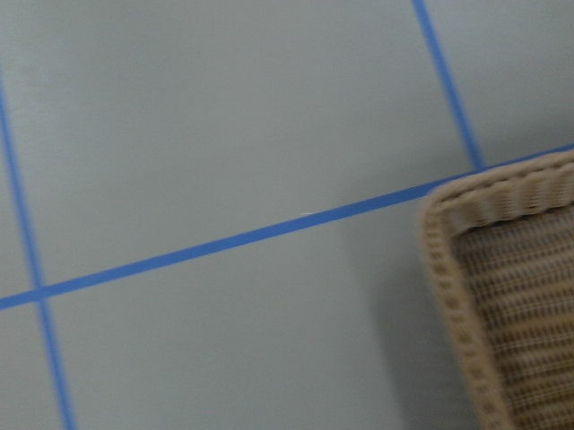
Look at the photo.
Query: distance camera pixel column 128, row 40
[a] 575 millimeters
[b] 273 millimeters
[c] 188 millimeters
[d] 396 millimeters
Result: [d] 396 millimeters
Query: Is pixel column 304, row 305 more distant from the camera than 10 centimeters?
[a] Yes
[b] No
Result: [a] Yes
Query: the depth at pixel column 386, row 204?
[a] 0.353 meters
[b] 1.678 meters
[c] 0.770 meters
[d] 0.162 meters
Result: [a] 0.353 meters
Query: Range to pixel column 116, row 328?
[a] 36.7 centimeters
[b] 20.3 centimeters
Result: [a] 36.7 centimeters
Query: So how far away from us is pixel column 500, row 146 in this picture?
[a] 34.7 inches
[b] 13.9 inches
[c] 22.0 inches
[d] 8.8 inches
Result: [b] 13.9 inches
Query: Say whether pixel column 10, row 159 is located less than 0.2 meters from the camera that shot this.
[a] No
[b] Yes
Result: [a] No
